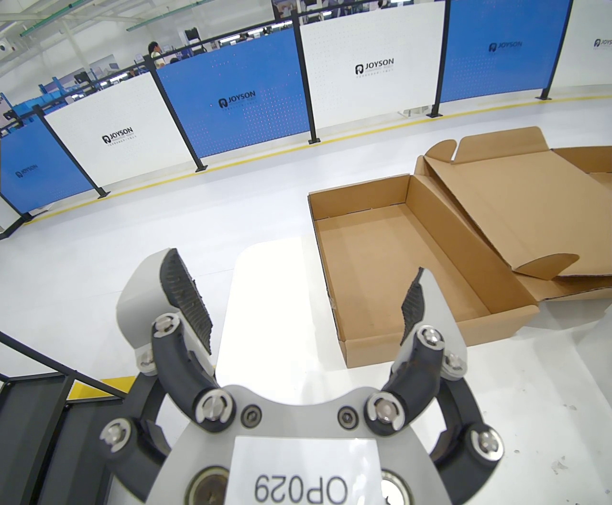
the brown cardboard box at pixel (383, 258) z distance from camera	1.3 ft
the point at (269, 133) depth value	9.1 ft
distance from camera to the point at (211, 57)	7.2 ft
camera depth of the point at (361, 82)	7.9 ft
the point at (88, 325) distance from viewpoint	4.4 ft
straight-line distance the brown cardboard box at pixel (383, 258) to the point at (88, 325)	5.8 ft
